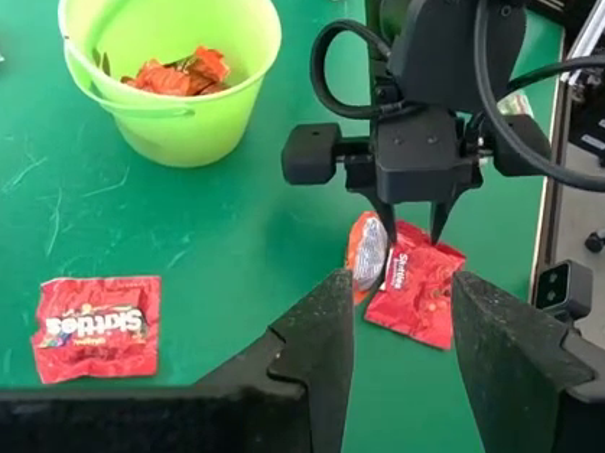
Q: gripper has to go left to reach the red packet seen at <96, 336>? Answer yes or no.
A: yes
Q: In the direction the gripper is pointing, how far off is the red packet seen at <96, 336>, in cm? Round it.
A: 17 cm
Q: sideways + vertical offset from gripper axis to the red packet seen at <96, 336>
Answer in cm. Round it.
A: 19 cm to the left and 14 cm down
